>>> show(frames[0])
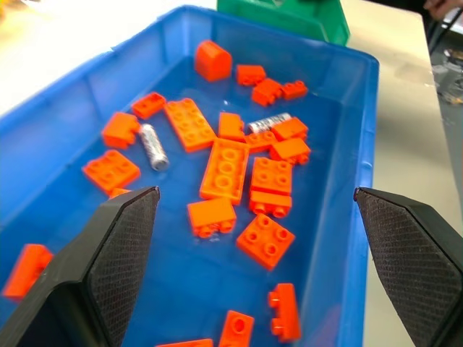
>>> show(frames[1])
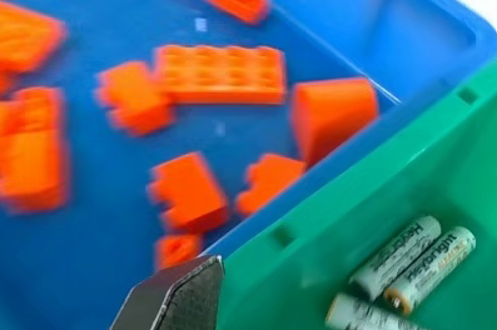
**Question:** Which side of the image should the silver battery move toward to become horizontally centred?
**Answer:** left

